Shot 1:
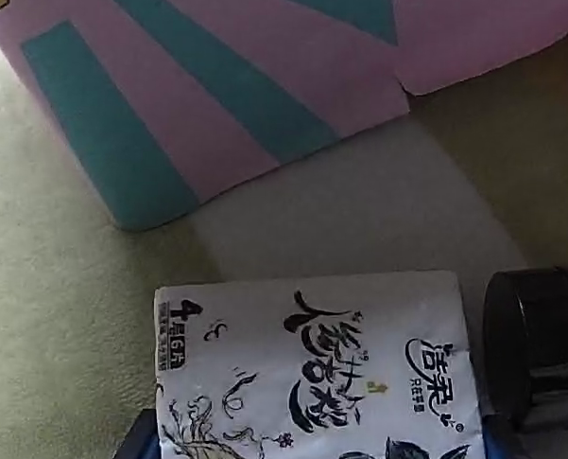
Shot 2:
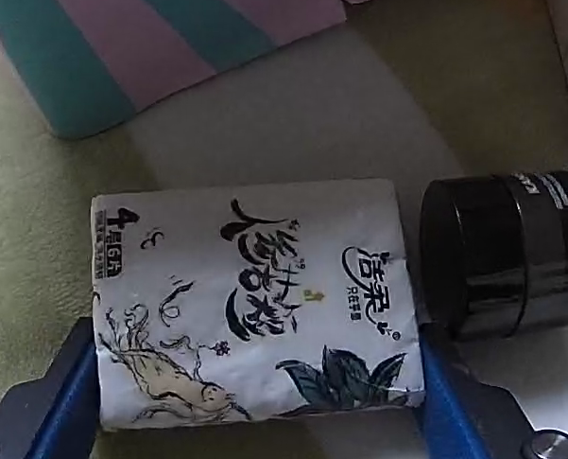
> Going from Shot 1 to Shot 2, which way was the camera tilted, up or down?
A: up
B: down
B
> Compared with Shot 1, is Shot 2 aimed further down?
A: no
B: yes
B
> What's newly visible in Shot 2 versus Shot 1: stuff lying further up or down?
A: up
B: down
B
